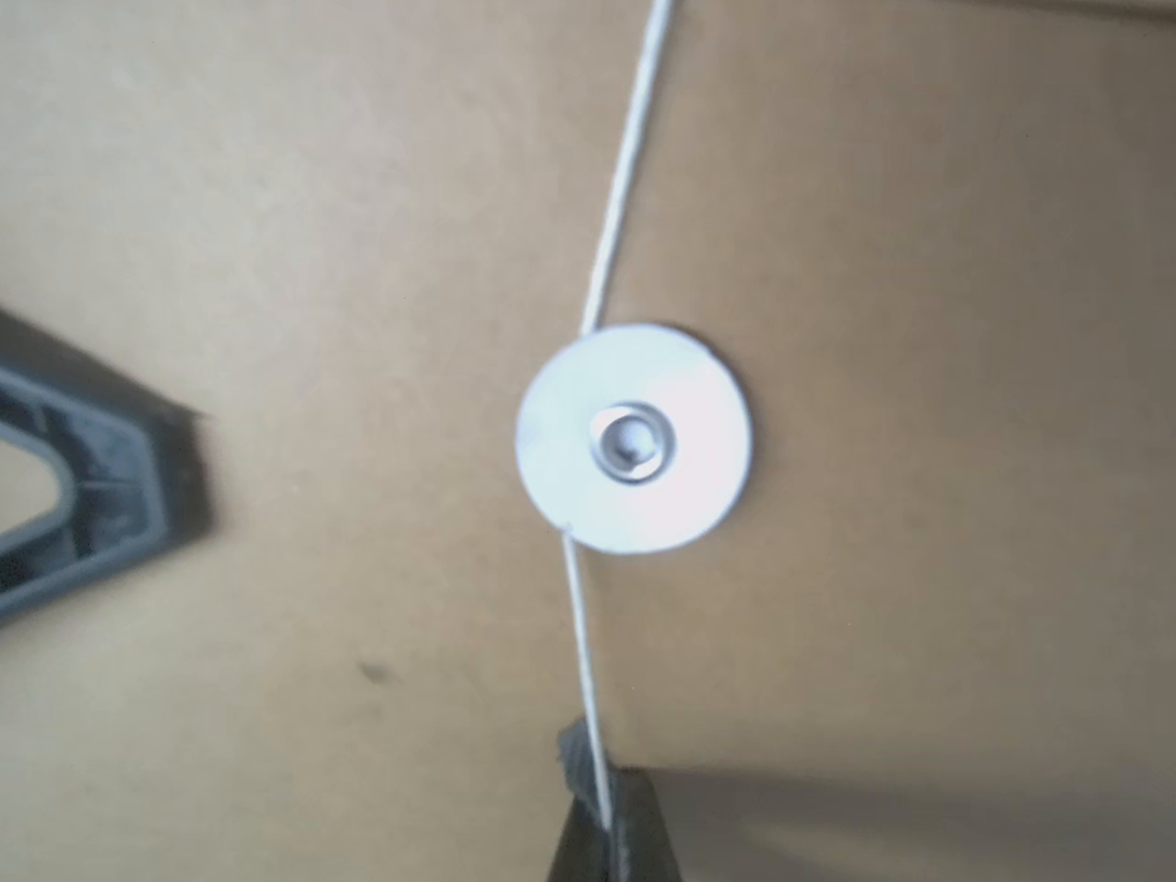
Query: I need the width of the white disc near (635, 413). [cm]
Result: 2.9 cm.
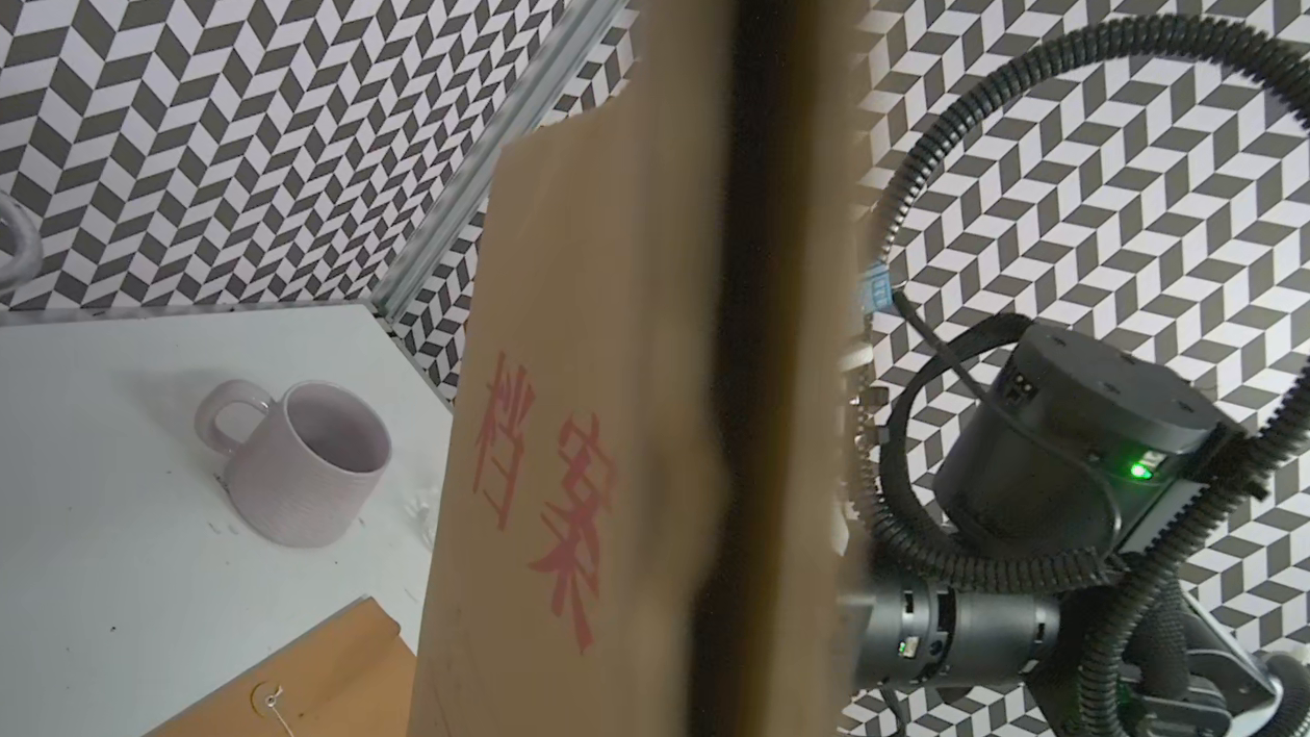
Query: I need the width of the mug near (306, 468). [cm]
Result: 13.6 cm.
